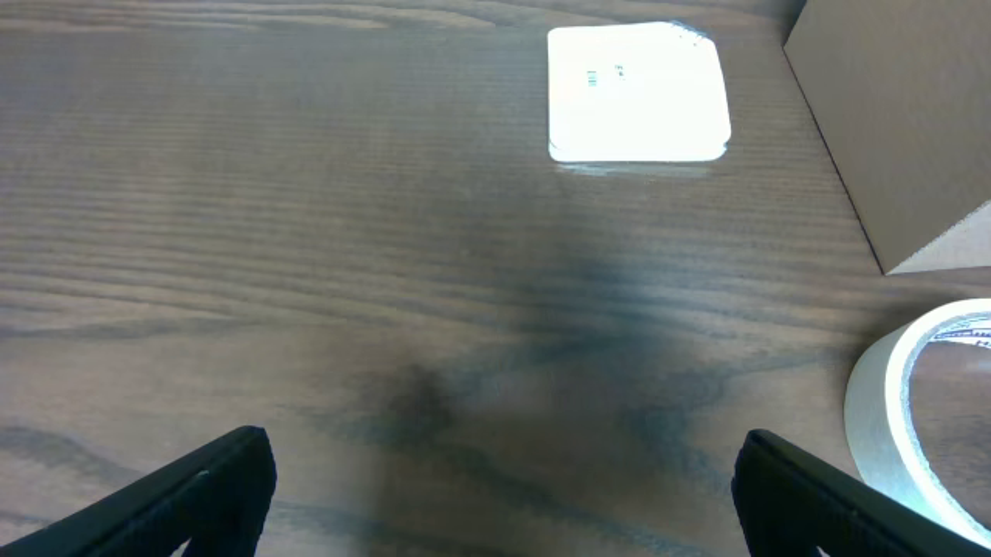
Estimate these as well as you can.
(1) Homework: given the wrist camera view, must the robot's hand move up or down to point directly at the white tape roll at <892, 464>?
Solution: down
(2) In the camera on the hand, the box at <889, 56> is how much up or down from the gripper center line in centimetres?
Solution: 6.5 cm up
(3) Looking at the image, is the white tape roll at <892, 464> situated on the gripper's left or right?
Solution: right
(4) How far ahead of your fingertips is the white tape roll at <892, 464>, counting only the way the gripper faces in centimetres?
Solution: 4.4 cm
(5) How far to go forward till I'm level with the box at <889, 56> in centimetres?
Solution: 13.2 cm
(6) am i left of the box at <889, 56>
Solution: yes
